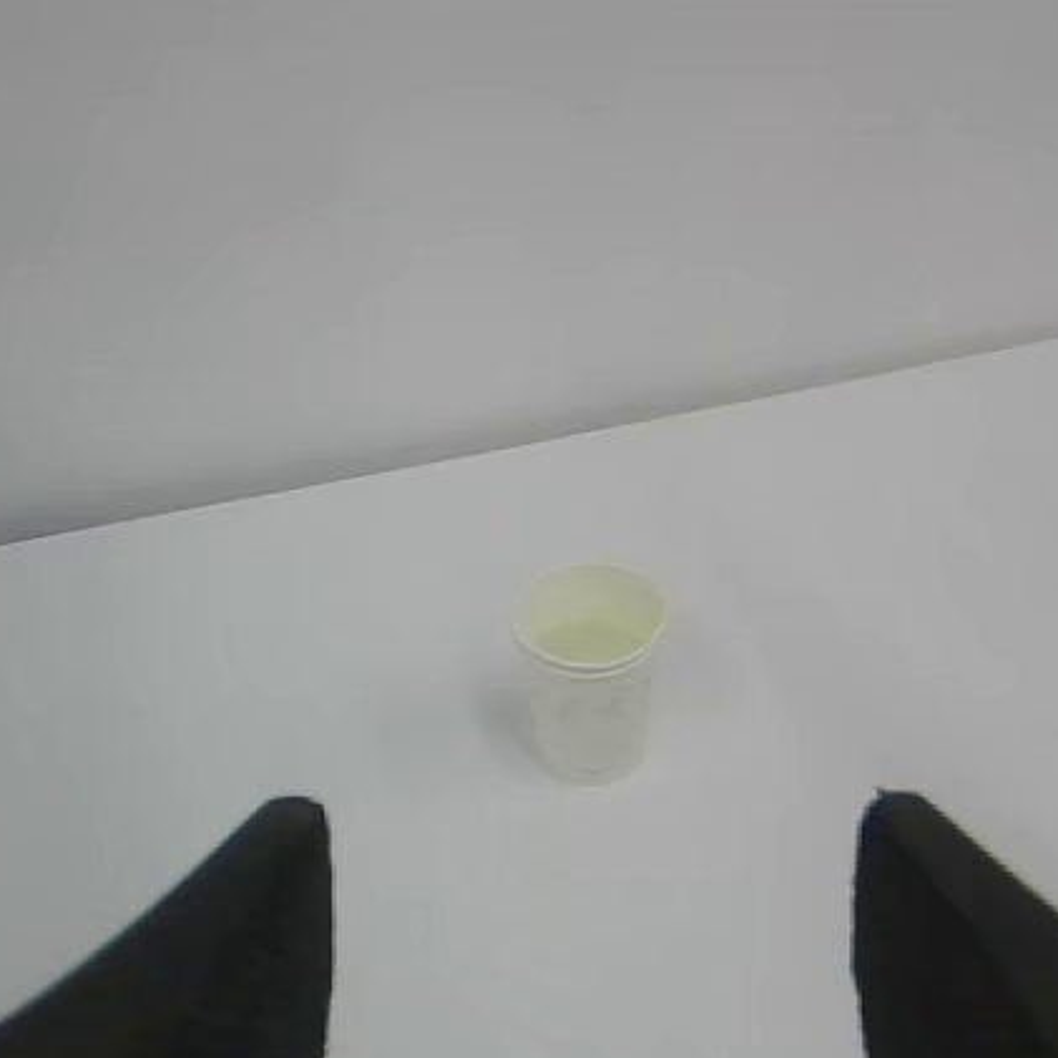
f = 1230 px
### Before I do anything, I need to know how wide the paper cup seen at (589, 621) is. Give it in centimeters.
roughly 5.4 cm

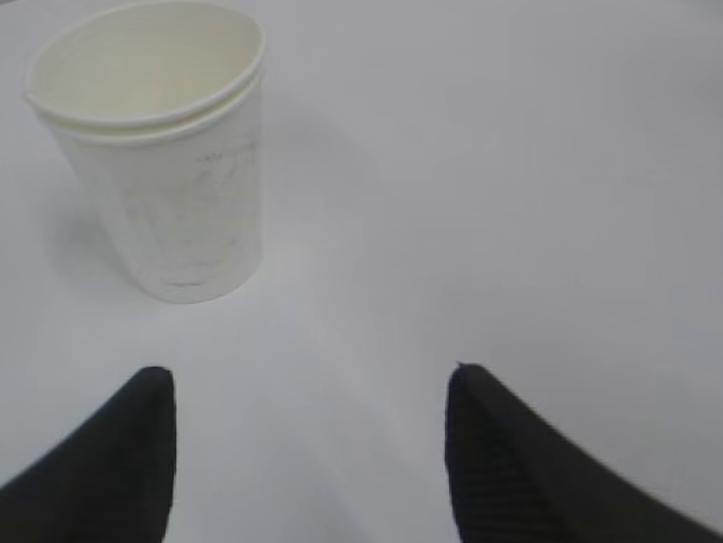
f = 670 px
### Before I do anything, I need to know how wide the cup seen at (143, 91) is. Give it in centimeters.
roughly 6.2 cm

